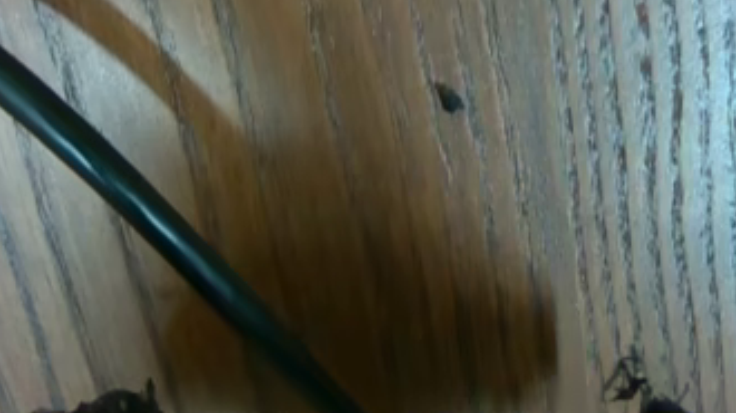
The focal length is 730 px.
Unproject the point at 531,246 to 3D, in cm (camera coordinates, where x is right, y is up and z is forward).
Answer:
(2.3, -0.6, 10.1)

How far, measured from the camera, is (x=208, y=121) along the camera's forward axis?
95mm

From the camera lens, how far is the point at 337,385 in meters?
0.108

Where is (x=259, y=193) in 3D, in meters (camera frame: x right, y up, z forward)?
(-0.014, 0.002, 0.098)

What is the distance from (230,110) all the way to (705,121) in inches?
2.50

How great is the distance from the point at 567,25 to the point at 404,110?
24 mm

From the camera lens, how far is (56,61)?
93mm

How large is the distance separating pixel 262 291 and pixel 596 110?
0.052 m

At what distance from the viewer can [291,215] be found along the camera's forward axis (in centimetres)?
9.9

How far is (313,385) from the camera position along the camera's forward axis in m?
0.106

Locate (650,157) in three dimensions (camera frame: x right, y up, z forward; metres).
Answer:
(0.039, 0.007, 0.097)

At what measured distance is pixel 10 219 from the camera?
0.100 metres

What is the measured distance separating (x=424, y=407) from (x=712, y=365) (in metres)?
0.044

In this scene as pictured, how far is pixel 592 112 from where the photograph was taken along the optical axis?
95 mm

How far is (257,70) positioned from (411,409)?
0.055 m

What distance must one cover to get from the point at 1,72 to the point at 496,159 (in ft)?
0.207

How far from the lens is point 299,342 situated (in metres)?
0.106

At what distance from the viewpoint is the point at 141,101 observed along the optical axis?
3.71 inches
